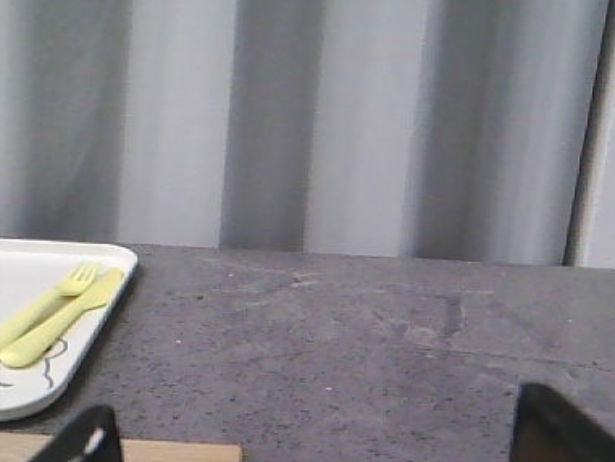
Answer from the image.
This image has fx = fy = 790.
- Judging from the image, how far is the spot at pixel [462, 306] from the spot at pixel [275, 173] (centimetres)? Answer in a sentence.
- Taking depth into account, the spot at pixel [462, 306] and the spot at pixel [275, 173] are 22.4 centimetres apart.
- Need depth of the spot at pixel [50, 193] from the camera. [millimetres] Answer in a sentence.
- In this image, the depth of the spot at pixel [50, 193] is roughly 766 millimetres.
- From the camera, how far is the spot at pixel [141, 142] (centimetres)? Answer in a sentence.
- The distance from the camera to the spot at pixel [141, 142] is 76.9 centimetres.
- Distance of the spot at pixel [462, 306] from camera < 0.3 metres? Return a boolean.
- false
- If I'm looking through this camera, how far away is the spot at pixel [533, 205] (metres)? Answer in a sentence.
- The camera sees the spot at pixel [533, 205] at a depth of 0.742 metres.
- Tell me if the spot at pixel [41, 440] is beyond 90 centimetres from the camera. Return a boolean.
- false
